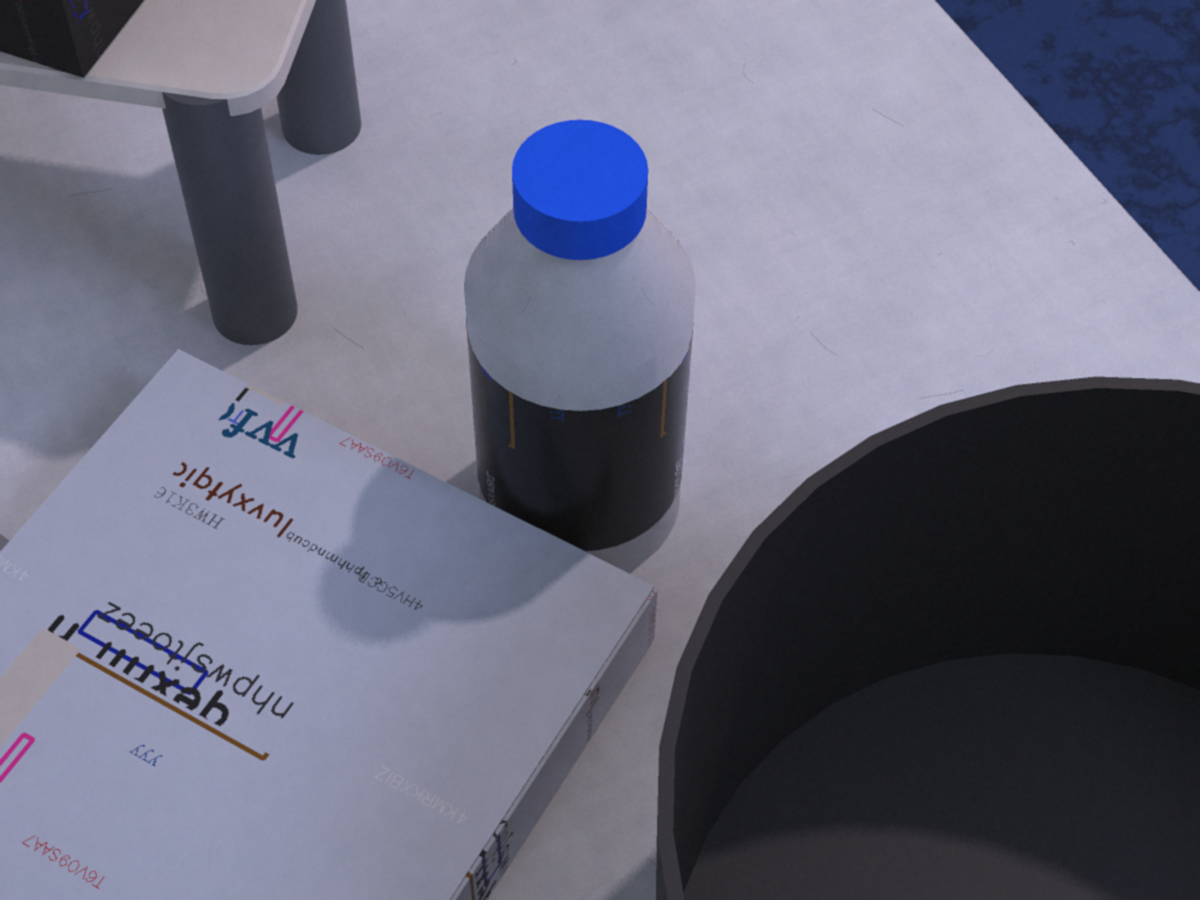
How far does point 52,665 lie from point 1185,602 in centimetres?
27.4

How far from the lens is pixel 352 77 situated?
605 millimetres

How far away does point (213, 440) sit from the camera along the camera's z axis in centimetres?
52.6

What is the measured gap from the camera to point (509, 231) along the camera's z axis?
0.46 meters

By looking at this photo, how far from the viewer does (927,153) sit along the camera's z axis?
24.50 inches

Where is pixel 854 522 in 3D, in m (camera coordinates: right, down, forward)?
(0.055, 0.016, 0.437)

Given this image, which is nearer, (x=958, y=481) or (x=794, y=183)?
(x=958, y=481)

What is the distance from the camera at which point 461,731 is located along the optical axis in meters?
0.48

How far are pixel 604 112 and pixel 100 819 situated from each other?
0.914ft

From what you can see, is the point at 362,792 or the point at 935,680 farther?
the point at 935,680

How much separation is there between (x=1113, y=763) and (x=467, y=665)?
6.37 inches

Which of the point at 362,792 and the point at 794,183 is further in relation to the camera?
the point at 794,183

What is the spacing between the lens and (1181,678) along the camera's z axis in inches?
20.10

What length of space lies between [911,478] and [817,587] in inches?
1.32

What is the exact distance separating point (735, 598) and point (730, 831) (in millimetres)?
104

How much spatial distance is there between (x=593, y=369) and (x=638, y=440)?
3.4cm

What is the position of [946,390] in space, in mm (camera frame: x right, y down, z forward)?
(98, -17, 571)

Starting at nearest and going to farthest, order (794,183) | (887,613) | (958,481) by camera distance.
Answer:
(958,481), (887,613), (794,183)

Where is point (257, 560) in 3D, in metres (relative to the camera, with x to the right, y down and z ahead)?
(-0.086, 0.028, 0.505)

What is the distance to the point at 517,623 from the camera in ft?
1.63

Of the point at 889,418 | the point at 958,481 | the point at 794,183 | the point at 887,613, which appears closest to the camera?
the point at 958,481

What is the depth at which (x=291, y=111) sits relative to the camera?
0.61m

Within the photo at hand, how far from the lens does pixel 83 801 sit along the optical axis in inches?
18.41
